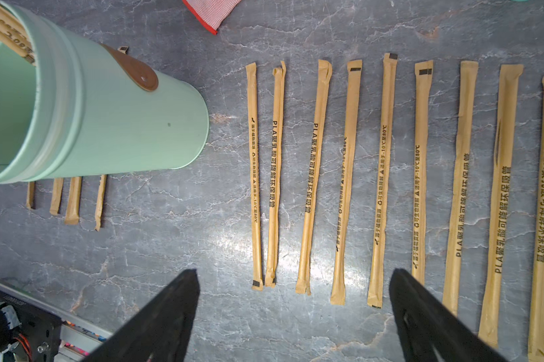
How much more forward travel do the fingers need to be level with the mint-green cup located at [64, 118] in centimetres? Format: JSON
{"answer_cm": 6.6}

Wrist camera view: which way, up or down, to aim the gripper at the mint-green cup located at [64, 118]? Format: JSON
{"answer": "up"}

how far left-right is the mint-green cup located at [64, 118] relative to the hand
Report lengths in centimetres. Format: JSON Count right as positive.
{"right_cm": -13.7}

